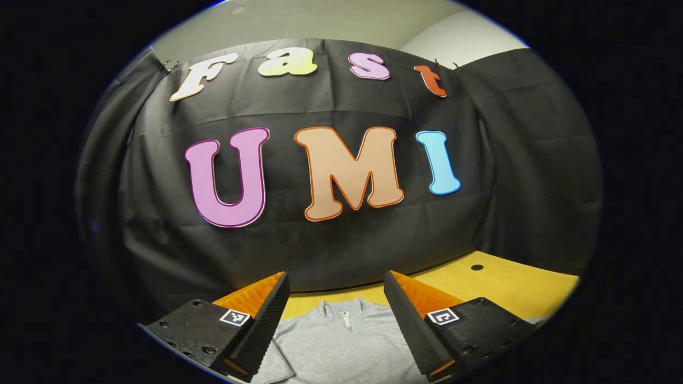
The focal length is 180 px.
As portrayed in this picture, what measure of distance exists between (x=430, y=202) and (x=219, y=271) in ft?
2.609

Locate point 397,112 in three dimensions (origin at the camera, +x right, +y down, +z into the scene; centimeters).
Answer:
(22.3, -35.8, 62.6)

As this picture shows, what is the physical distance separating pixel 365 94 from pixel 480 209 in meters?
0.740

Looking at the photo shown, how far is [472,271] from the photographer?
452mm

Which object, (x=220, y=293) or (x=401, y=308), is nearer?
(x=401, y=308)

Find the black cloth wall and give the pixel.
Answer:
[337, 243]

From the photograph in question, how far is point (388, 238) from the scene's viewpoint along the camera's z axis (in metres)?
0.559

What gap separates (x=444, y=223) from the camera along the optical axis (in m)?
0.582

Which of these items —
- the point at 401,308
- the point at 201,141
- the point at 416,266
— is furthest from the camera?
the point at 416,266

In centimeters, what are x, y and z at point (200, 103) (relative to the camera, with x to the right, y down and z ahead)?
(-52.4, -38.3, 43.0)

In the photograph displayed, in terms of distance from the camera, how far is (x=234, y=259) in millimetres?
467

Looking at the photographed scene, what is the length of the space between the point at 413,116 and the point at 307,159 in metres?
0.490

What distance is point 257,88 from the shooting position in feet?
1.618

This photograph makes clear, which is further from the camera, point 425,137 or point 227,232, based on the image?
point 425,137

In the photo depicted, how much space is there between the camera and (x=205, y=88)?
1.415 feet

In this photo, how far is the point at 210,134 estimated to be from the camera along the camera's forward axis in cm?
44.7

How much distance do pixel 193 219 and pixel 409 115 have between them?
91.4 cm

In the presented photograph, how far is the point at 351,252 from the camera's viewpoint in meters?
0.563
